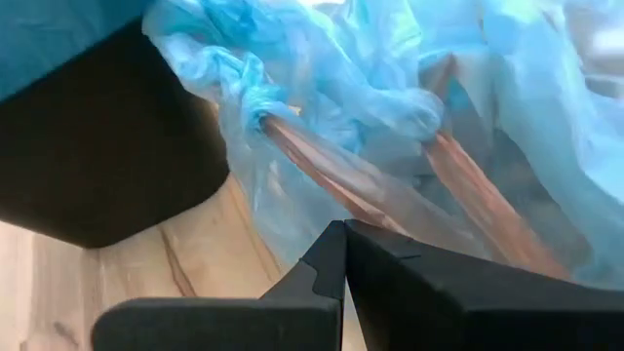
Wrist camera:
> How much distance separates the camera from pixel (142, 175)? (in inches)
8.3 in.
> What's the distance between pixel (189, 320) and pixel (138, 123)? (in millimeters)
177 mm.
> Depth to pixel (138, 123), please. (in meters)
0.181 m.
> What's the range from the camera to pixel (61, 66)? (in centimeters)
14.1 cm.
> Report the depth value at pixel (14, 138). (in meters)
0.157 m.
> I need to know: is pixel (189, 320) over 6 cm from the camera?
No.
